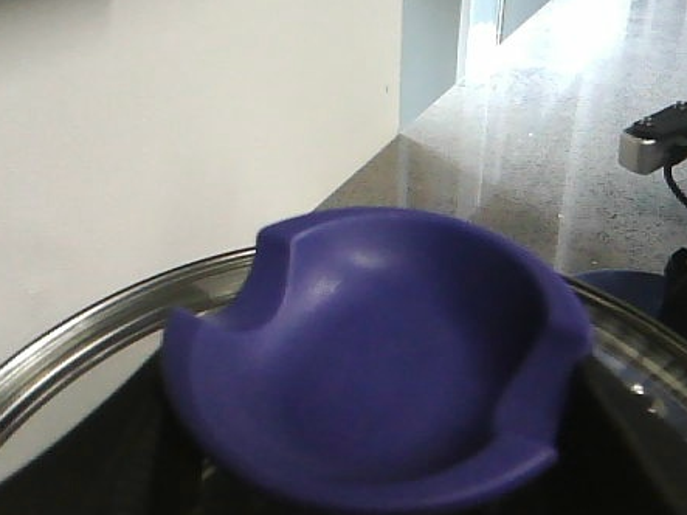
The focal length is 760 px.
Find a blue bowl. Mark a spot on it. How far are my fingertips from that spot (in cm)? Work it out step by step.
Where the fingertips would meet: at (376, 394), depth ~ 11.6 cm
Blue bowl: at (390, 359), depth ~ 11.7 cm
Forward = object depth - fingertip depth = 11.7 - 11.6 = 0.1 cm
Right of the fingertips ~ 0.2 cm
Down from the fingertips ~ -0.5 cm
Distance = sqrt(forward**2 + right**2 + down**2) = sqrt(0.1**2 + 0.2**2 + (-0.5)**2) = 0.5 cm
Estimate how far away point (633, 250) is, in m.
0.662
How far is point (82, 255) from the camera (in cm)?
44.5
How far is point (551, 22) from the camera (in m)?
1.248
